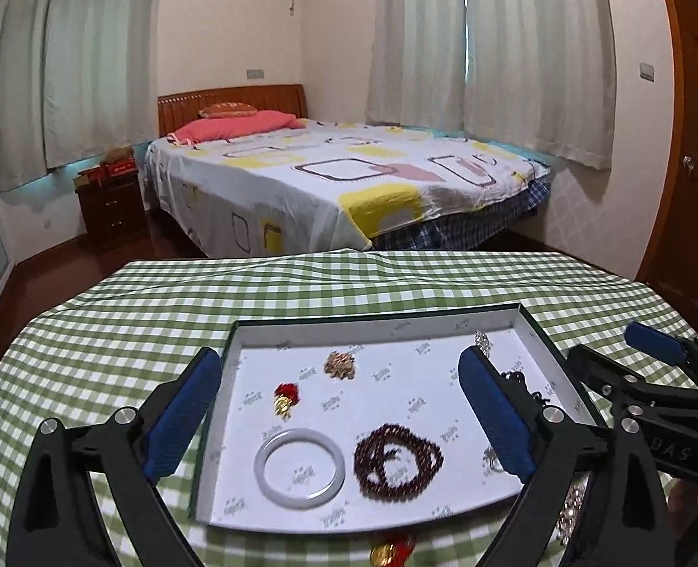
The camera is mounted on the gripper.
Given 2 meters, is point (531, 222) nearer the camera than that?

yep

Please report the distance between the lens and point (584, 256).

approximately 1.39 meters

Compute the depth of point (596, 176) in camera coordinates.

approximately 1.17 meters

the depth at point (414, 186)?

approximately 0.65 meters

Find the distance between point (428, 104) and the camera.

approximately 1.67 meters

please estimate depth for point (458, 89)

approximately 1.50 meters

